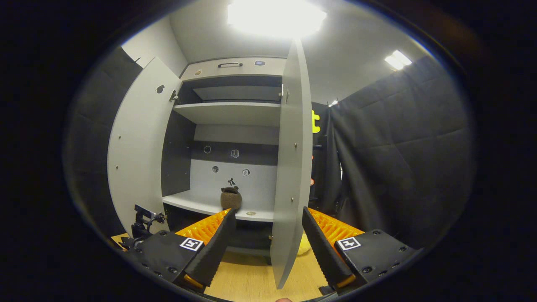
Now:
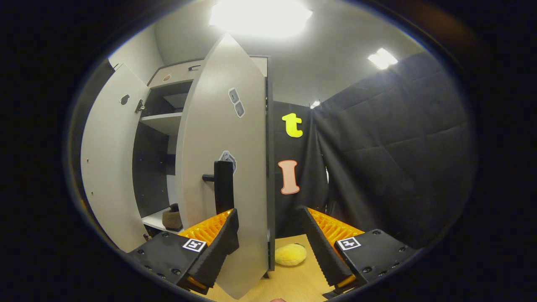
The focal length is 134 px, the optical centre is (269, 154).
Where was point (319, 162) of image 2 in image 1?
[334, 158]
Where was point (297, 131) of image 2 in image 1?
[315, 127]
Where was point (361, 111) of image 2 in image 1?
[375, 111]
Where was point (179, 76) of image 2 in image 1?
[210, 71]
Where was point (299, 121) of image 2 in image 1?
[317, 117]
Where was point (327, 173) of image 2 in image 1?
[341, 169]
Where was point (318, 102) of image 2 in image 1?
[336, 101]
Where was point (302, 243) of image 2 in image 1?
hidden
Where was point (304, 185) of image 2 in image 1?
[318, 179]
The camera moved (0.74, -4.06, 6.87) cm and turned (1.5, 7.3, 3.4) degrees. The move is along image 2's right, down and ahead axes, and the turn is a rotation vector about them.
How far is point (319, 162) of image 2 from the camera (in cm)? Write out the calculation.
Same point in image 1: (334, 158)
Lens distortion: too large to triangulate
Depth ≈ 116.4 cm
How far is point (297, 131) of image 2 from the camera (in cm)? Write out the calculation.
Same point in image 1: (315, 127)
Lens distortion: small
Corrected for the turn = (315, 127) rotated by (-1.5, -7.3, -3.4) degrees = (295, 129)
Disparity in x = 295 - 297 = -2 px, too small to triangulate
Depth ≈ 123.1 cm
